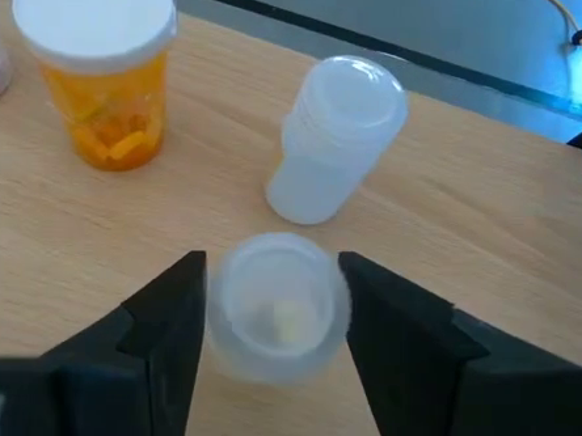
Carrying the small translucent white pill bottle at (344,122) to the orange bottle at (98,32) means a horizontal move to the left in the frame.
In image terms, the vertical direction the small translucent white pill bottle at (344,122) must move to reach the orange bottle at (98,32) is up.
